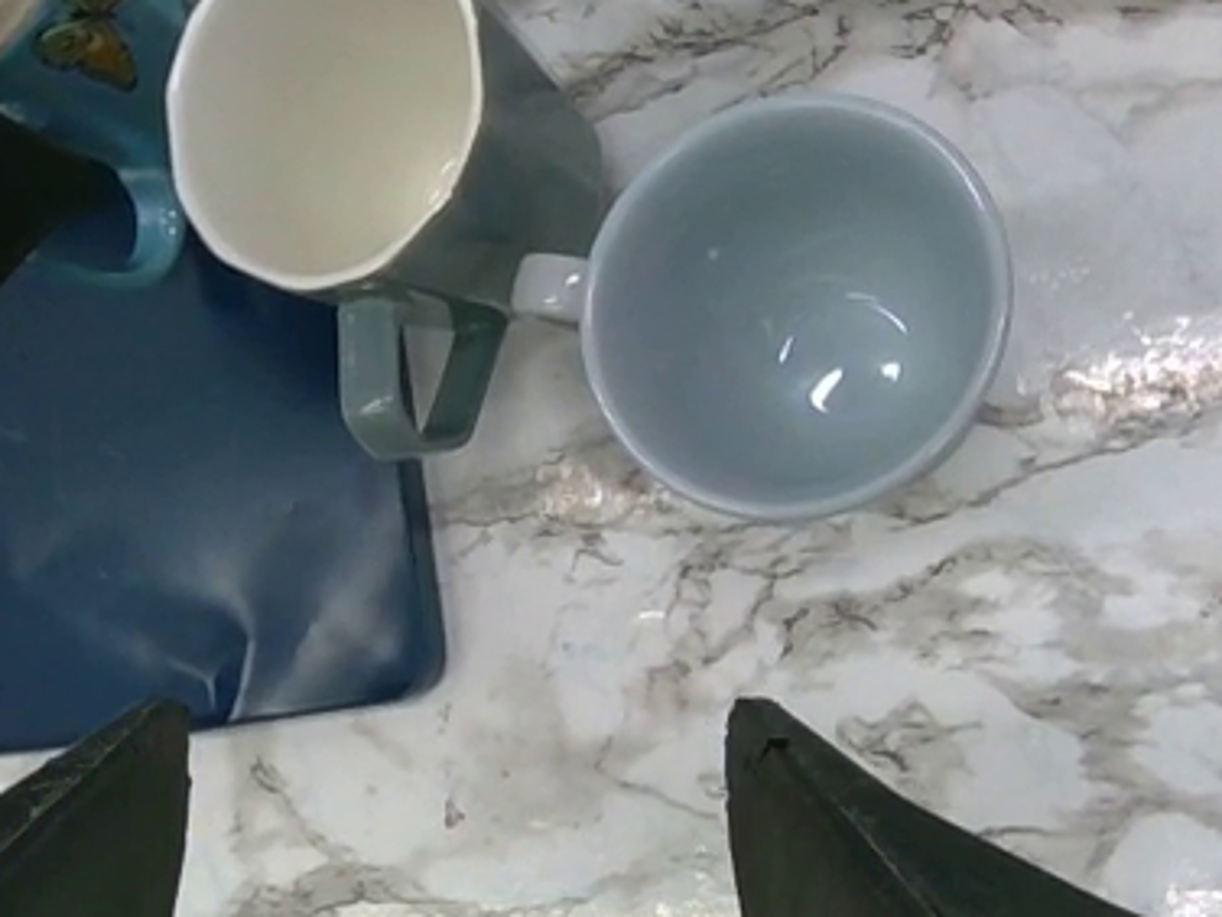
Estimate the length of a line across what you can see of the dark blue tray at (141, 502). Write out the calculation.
True size ≈ 14.2 cm
Opposite edges: (128, 293), (183, 699)
Size in pixels = √((183 - 128)² + (699 - 293)²) = 410 px
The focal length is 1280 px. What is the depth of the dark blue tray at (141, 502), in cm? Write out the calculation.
Depth = focal length × true size / size in pixels = 1280 × 14.2 / 410 = 44.3 cm
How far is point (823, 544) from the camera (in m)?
0.348
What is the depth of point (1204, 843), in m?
0.311
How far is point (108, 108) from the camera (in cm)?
35.3
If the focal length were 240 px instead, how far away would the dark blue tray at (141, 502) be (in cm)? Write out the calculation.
Depth = focal length × true size / size in pixels = 240 × 14.2 / 410 = 8.3 cm
